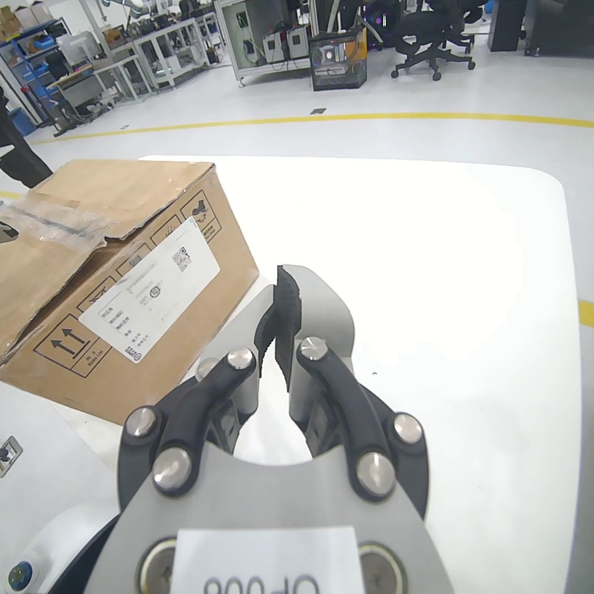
> Okay, and how long is the white label at x=146, y=302 in cm?
12.6
